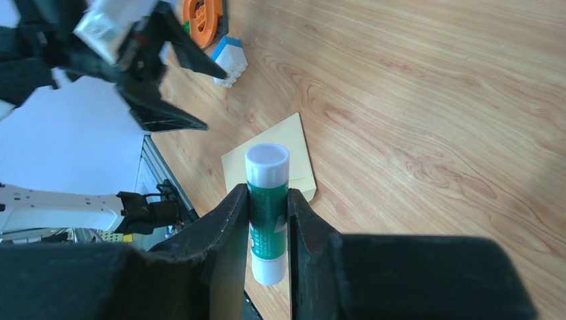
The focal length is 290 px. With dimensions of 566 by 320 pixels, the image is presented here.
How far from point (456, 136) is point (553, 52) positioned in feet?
0.292

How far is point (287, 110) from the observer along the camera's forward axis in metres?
0.430

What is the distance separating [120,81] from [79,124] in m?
0.585

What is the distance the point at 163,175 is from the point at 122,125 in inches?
7.98

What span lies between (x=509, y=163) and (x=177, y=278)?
282 millimetres

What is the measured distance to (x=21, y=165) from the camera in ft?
2.382

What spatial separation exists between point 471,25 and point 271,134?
0.933 ft

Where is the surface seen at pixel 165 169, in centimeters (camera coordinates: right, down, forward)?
(-31.5, 2.4, 77.3)

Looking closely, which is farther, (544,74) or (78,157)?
(78,157)

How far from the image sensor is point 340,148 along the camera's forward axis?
363 mm

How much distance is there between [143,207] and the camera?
633 millimetres

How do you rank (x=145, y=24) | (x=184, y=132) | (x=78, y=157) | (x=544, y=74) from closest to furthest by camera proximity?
(x=544, y=74)
(x=145, y=24)
(x=184, y=132)
(x=78, y=157)

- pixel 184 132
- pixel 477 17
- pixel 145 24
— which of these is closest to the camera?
pixel 477 17

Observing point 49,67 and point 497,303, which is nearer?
point 497,303

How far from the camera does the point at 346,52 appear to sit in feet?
1.155

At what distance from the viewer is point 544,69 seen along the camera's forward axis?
222 mm

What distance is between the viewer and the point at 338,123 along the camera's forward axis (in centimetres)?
36.4

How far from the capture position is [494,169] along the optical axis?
0.813 feet

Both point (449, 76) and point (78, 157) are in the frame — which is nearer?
point (449, 76)

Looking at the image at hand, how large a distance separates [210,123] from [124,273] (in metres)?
0.580

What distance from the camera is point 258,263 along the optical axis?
0.509 feet

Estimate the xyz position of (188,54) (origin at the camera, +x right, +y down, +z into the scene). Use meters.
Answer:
(-0.131, -0.146, 0.397)

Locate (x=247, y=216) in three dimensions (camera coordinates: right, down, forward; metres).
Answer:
(-0.017, 0.027, 0.139)
